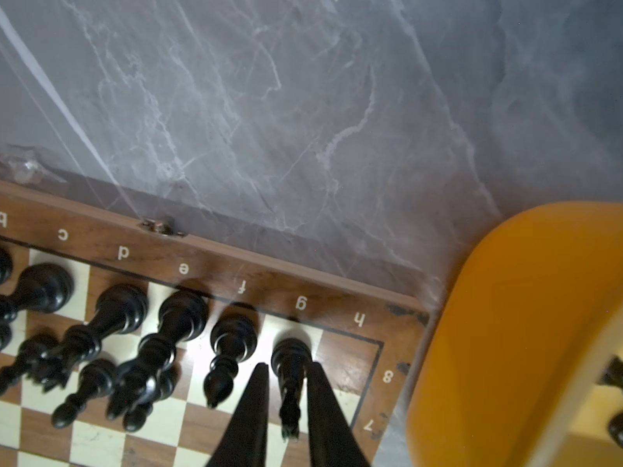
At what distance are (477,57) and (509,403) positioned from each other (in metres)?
0.114

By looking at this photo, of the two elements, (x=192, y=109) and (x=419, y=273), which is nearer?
(x=192, y=109)

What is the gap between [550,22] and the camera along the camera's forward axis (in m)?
0.109

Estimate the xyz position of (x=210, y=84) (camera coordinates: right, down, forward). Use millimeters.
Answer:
(-42, -58, 104)

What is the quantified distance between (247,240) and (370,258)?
58 mm

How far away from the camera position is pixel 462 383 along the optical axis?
98 mm

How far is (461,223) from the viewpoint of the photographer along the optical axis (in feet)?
0.410

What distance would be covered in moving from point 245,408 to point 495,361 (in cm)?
7.6

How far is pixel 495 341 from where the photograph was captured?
0.090 m

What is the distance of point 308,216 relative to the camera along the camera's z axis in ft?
0.391

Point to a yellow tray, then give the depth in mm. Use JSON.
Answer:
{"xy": [508, 323], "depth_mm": 87}

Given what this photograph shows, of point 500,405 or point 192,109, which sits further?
point 192,109

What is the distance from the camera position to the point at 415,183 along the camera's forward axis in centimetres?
11.9

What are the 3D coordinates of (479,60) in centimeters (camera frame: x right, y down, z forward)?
(6.7, -6.5, 11.0)

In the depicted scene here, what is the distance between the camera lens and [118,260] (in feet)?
0.336

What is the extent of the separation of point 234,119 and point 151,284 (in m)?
0.075

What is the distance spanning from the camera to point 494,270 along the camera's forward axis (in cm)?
10.2

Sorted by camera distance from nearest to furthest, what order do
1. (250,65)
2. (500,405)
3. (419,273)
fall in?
(500,405) < (250,65) < (419,273)
